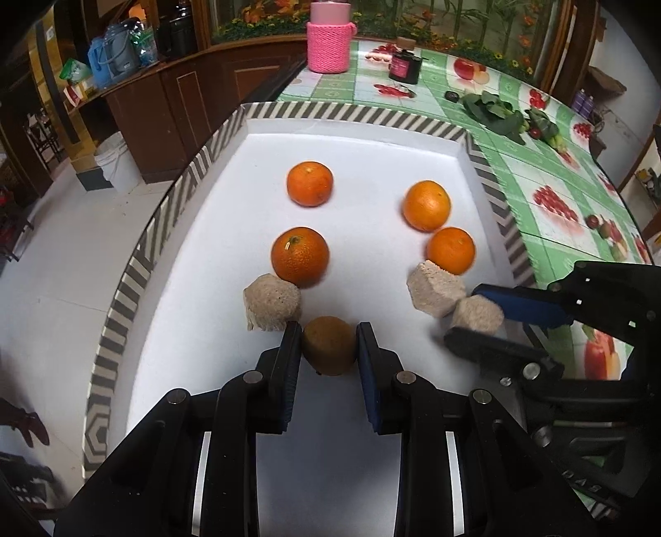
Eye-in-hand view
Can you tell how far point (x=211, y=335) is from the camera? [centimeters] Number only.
12.6
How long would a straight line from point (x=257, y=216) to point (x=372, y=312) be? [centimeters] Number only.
10.0
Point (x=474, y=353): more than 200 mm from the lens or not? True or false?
false
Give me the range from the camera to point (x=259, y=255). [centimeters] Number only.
15.4
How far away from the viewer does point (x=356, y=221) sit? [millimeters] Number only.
170
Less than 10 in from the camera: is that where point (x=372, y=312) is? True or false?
true
